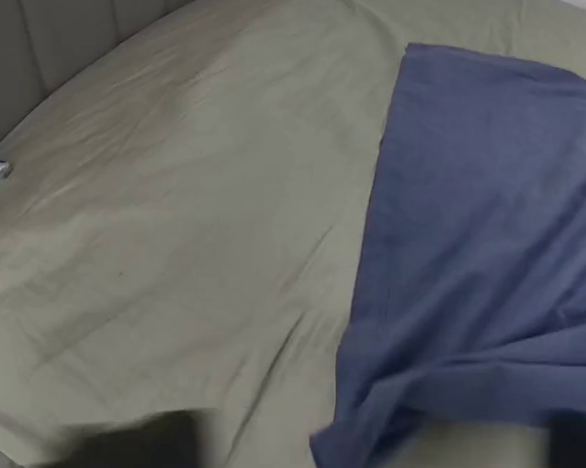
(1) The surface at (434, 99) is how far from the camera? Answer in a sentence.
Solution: The photo places the surface at (434, 99) at a depth of 35.4 cm.
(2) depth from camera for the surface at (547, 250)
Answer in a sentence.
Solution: From the viewpoint of this photo, the surface at (547, 250) is 20.2 cm away.
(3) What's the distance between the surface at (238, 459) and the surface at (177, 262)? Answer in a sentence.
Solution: The estimated distance from the surface at (177, 262) to the surface at (238, 459) is 12.4 cm.
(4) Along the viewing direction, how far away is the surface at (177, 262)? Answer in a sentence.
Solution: Along the camera's viewing axis, the surface at (177, 262) is 23.9 cm out.
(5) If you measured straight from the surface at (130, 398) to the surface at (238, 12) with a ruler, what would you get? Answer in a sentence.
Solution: The straight-line distance between the surface at (130, 398) and the surface at (238, 12) is 59.5 cm.
